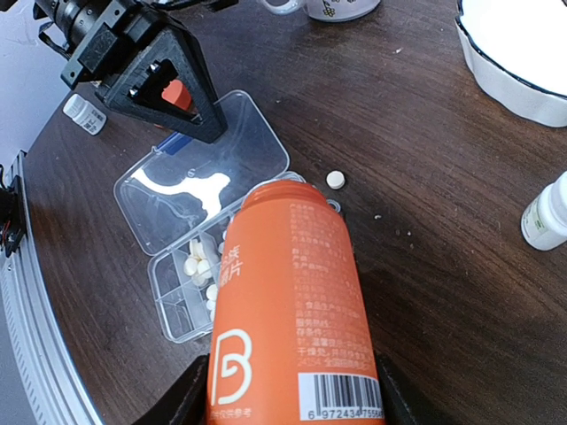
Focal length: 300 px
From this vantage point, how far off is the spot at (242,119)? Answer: It's about 19.9 centimeters away.
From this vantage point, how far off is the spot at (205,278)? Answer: It's about 19.1 centimeters away.
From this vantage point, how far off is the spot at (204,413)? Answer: It's about 6.7 centimeters away.
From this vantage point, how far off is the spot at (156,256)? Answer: It's about 21.2 centimeters away.
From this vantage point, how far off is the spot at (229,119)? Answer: It's about 19.7 centimeters away.
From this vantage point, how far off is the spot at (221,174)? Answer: It's about 20.6 centimeters away.
